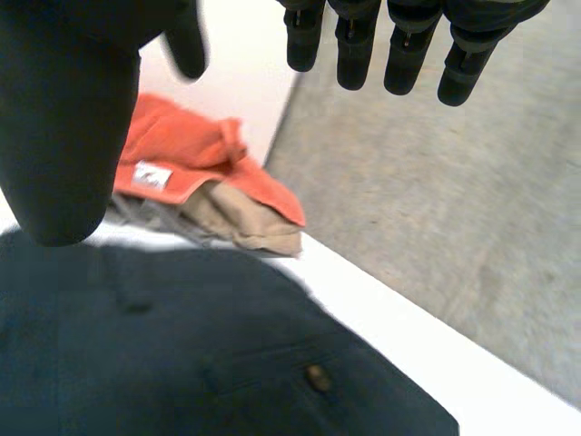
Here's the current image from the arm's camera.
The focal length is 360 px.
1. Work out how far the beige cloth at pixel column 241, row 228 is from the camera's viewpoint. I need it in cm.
~57.4 cm
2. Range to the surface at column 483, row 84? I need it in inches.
~24.5 in
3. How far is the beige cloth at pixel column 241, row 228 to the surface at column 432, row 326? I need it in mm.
~356 mm
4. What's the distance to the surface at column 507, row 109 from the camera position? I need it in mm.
~594 mm
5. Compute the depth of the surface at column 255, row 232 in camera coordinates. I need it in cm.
~56.8 cm
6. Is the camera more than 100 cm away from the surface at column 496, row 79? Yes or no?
no
